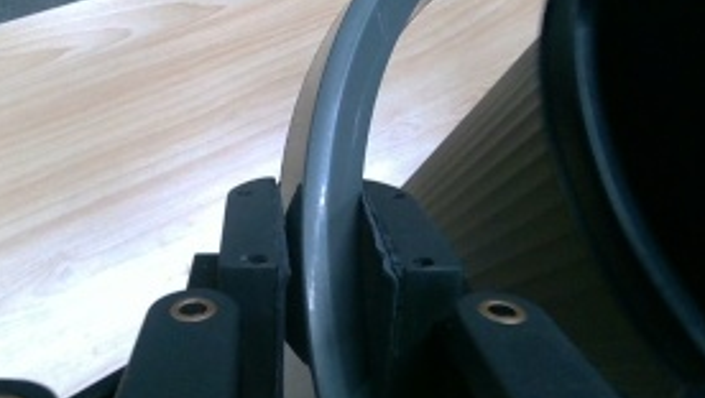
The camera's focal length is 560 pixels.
Q1. whats closer to the camera the spot at [481, 304] or the spot at [277, 52]
A1. the spot at [481, 304]

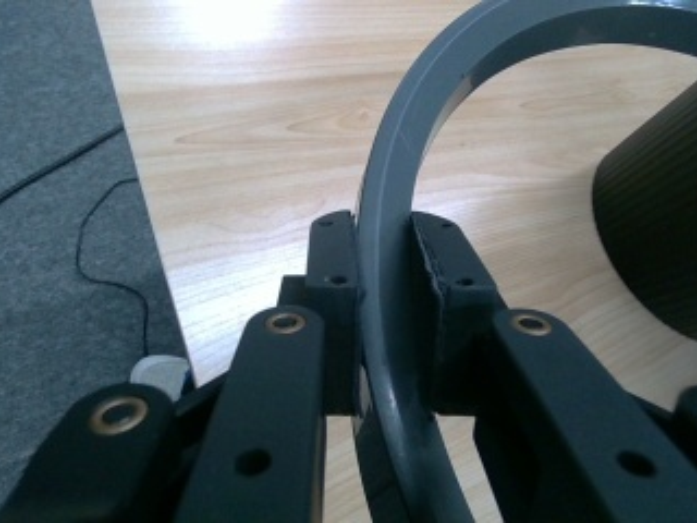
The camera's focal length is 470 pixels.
Q2. whats closer to the camera the spot at [216, 125] or the spot at [512, 436]
A2. the spot at [512, 436]

